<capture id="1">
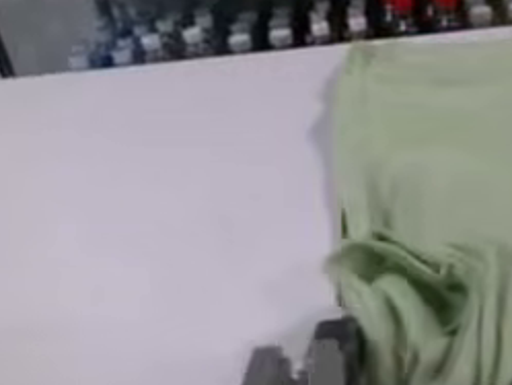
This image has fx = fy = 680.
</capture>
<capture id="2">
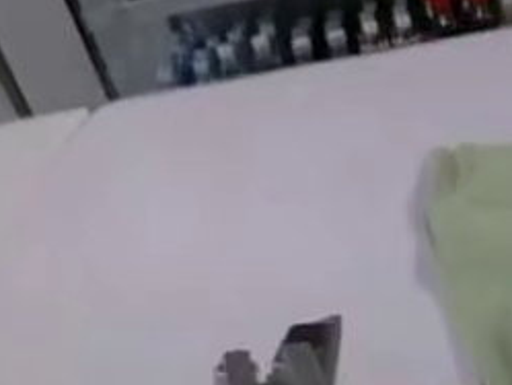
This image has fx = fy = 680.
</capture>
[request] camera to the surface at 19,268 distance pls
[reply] 0.517 m
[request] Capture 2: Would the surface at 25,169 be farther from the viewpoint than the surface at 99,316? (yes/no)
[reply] Yes
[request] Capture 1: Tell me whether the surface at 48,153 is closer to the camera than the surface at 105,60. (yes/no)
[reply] Yes
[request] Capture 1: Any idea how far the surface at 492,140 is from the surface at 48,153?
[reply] 0.255 m
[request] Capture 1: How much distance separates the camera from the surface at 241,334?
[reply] 0.272 m
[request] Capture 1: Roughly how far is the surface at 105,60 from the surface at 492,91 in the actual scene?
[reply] 1.052 m
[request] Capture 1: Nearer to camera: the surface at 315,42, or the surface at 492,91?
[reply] The surface at 492,91
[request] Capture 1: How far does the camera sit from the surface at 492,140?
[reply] 0.335 m
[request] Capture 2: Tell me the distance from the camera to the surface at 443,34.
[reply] 1.307 m
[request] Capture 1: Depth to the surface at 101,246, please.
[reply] 0.343 m
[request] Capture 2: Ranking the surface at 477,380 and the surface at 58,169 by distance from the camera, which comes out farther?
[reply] The surface at 58,169
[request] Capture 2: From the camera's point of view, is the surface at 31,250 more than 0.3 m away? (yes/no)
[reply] Yes
